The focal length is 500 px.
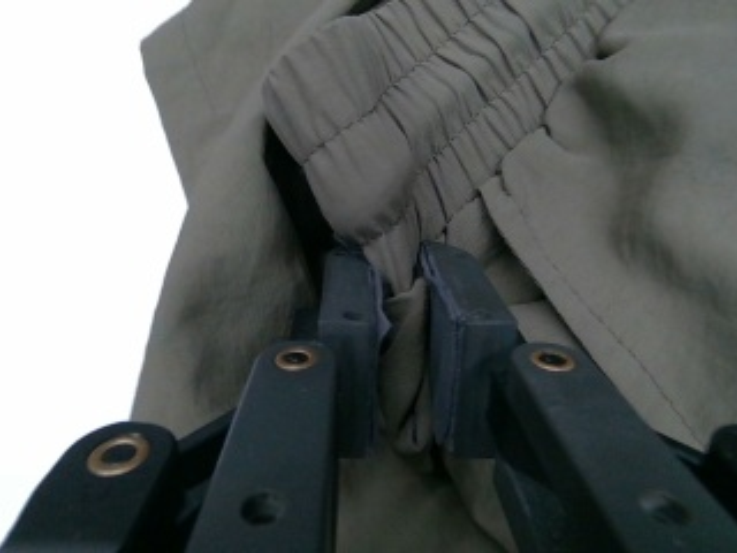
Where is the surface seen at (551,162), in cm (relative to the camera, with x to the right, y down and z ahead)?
(5.3, -3.3, 14.6)

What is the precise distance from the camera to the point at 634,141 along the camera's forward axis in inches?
5.80

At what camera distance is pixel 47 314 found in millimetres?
156

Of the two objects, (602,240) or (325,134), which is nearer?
(325,134)

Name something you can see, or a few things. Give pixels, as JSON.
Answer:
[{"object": "gathered elastic waistband", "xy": [447, 104]}]

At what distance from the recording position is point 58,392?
14.6cm

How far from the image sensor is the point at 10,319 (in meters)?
0.156

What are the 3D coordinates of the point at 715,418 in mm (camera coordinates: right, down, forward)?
(74, 30, 107)

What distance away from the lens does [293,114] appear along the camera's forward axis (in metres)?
0.097

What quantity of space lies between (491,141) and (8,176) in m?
0.169

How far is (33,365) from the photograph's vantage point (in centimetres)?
15.0

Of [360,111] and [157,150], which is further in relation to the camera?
[157,150]

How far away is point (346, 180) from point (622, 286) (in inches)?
3.01

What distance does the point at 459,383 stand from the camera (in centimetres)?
8.0

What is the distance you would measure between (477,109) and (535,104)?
28 millimetres

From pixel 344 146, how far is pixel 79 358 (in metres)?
0.110

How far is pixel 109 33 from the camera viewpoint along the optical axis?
20.0 centimetres

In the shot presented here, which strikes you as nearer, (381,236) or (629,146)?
(381,236)
